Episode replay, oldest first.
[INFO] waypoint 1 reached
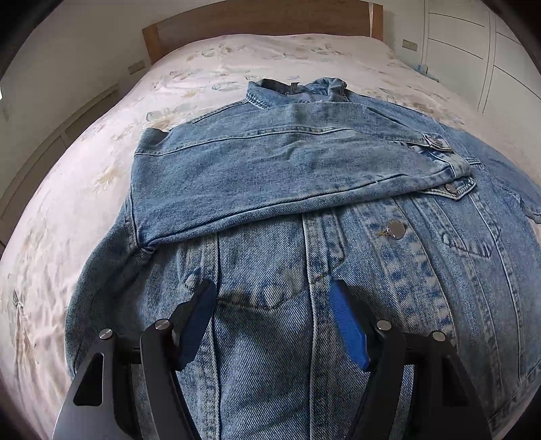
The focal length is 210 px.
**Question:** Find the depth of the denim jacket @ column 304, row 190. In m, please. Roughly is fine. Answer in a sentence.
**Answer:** It's roughly 0.16 m from the lens.

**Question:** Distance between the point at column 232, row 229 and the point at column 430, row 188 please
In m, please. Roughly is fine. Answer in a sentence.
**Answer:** The distance is about 0.19 m.

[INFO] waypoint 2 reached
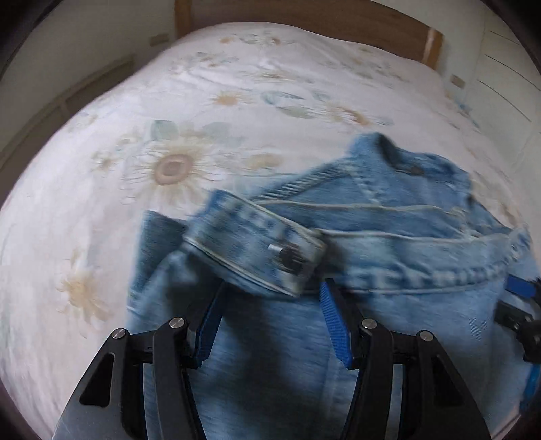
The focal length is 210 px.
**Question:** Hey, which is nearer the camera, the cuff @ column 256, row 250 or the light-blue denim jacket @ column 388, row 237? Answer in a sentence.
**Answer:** I'd say the cuff.

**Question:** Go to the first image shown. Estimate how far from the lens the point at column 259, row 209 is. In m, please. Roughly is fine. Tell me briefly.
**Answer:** 0.15 m, roughly.

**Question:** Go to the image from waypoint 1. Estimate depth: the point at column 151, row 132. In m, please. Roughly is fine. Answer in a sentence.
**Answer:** It's roughly 0.24 m from the lens.

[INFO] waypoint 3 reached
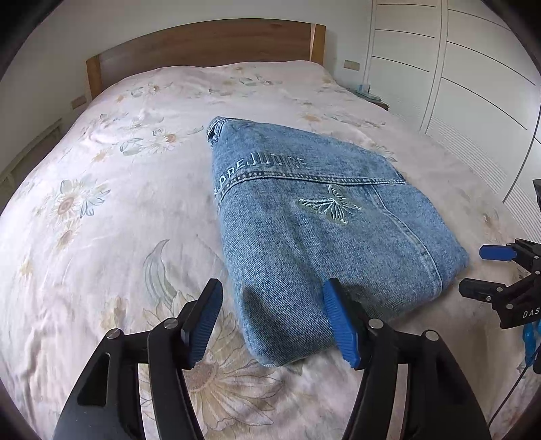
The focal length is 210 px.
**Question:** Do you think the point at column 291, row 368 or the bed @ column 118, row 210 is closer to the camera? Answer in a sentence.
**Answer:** The point at column 291, row 368 is in front.

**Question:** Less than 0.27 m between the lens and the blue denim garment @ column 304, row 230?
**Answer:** yes

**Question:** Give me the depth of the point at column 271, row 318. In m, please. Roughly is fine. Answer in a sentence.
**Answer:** Its depth is about 0.11 m.

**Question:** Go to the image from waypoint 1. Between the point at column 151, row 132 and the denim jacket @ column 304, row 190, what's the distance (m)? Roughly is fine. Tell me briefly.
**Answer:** Close to 0.24 m.

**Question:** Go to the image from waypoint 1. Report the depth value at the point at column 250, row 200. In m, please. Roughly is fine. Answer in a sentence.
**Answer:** It's about 0.16 m away.

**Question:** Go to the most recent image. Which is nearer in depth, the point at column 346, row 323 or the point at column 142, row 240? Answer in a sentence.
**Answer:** Pretty sure it's the point at column 346, row 323.

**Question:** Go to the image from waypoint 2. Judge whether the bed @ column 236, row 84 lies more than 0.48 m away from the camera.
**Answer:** no

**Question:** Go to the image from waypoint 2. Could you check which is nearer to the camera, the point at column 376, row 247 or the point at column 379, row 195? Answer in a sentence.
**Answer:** The point at column 376, row 247 is closer to the camera.

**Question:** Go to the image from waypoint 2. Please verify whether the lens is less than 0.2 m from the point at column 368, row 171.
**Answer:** yes

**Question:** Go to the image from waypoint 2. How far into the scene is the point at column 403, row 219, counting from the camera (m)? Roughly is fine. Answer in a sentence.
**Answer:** I'd say 0.15 m.

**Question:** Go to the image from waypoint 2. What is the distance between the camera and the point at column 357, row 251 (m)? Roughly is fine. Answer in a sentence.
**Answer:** That's 0.12 m.

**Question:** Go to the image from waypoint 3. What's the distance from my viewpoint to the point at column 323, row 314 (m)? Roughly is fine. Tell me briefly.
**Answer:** Roughly 0.11 m.

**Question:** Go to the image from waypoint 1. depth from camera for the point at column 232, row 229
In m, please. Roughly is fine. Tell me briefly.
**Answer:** Maybe 0.15 m.

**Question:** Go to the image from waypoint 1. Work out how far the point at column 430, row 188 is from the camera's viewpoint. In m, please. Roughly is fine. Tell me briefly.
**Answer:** Somewhere near 0.16 m.

